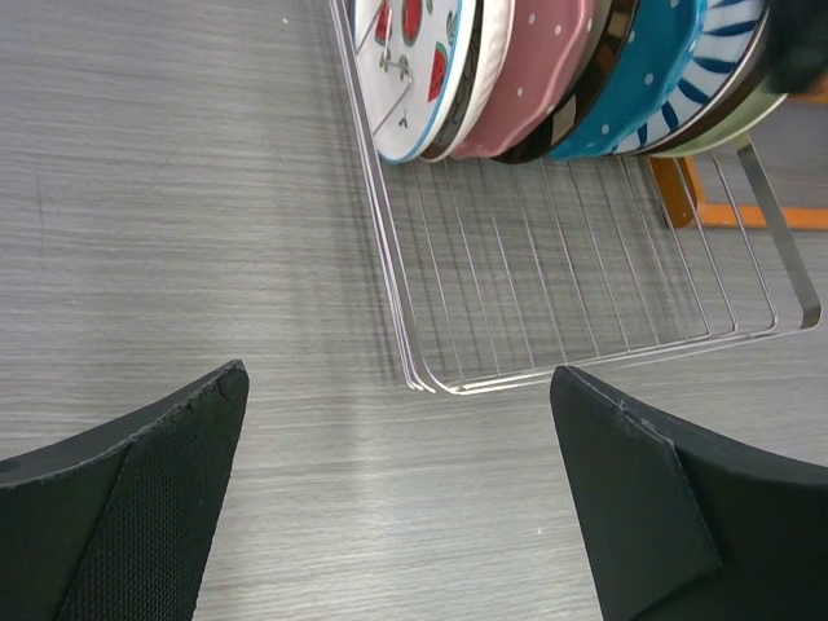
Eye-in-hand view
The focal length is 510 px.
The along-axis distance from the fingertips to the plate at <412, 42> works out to 28.6 cm.
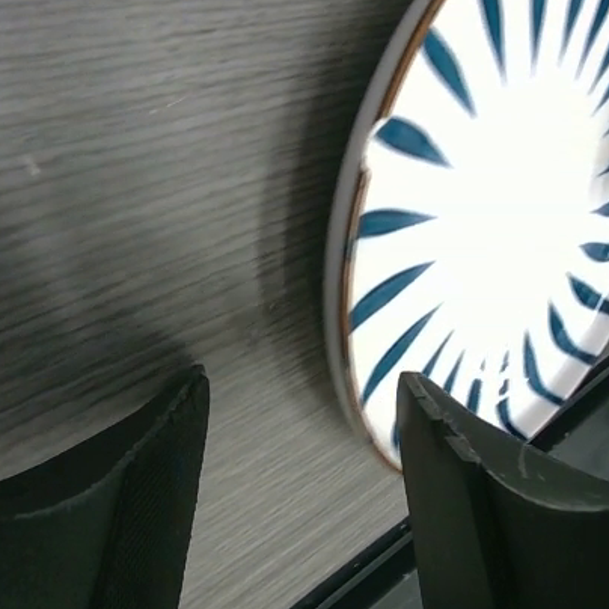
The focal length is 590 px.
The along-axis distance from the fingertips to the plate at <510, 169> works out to 7.9 cm.
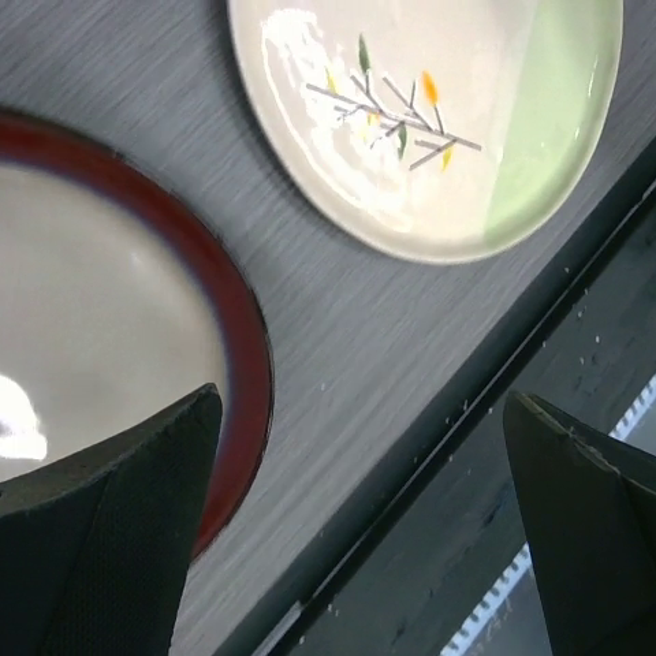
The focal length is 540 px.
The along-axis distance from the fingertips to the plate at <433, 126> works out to 15.2 cm.
